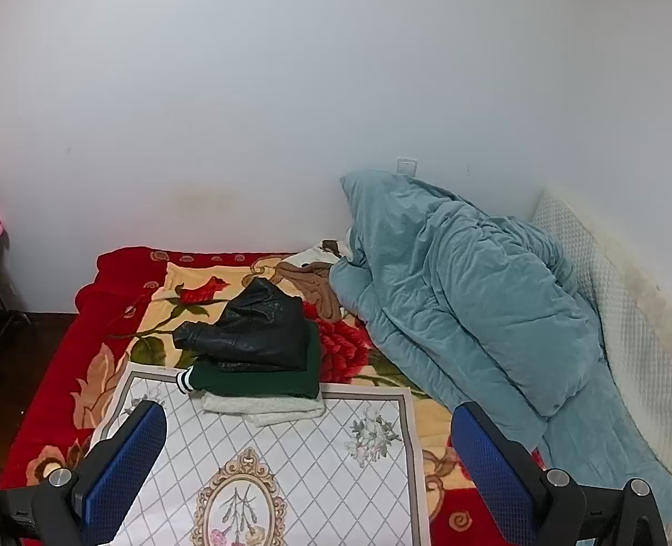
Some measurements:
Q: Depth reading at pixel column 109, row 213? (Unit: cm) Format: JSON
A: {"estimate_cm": 119.9}
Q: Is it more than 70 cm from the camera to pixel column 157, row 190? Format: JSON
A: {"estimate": true}
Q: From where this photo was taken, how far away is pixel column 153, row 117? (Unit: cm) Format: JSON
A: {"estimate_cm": 100.8}
